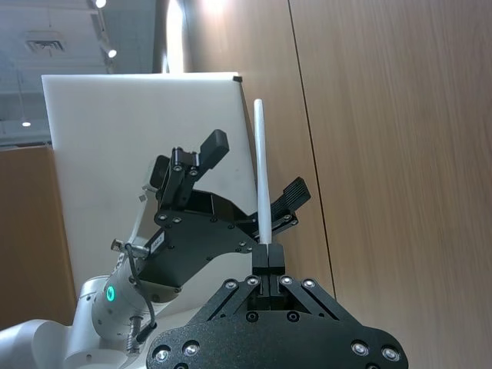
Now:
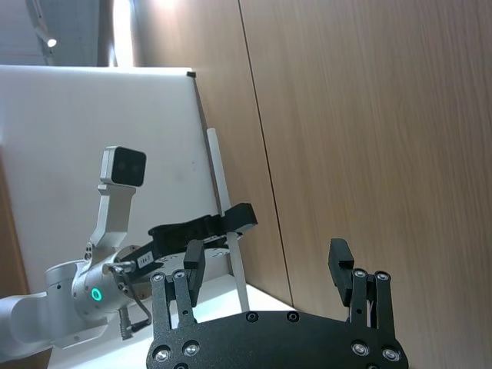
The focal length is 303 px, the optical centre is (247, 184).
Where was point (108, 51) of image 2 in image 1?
[162, 58]
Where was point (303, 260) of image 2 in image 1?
[353, 285]
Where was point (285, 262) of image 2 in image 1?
[333, 284]
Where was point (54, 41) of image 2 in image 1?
[114, 52]
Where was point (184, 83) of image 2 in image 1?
[230, 88]
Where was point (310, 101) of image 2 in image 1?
[368, 106]
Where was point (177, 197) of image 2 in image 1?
hidden
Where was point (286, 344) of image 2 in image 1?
on the gripper
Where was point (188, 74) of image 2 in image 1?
[234, 78]
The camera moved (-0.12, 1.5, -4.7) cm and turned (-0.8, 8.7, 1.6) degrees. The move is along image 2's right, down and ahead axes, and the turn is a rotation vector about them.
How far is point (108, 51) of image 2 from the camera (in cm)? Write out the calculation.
Same point in image 1: (162, 58)
Lens distortion: small
With the camera's turn undone = (162, 58) rotated by (0.8, -8.7, -1.6) degrees = (105, 49)
Parallax in x = 105 - 108 = -3 px, too small to triangulate
Estimated depth ≈ 283.8 cm
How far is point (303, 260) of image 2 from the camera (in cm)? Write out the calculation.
Same point in image 1: (353, 285)
Lens distortion: small
With the camera's turn undone = (353, 285) rotated by (0.8, -8.7, -1.6) degrees = (306, 274)
Parallax in y = 274 - 260 = 14 px
Pixels from centre = 274 - 184 = 90 px
Depth = (focal length × move down - pixels from centre × move ahead) / parallax = (303 × 1.5 - 90 × (-4.7)) / 14 = (454.5 - (-423)) / 14 = 877.5 / 14 = 62.7 cm
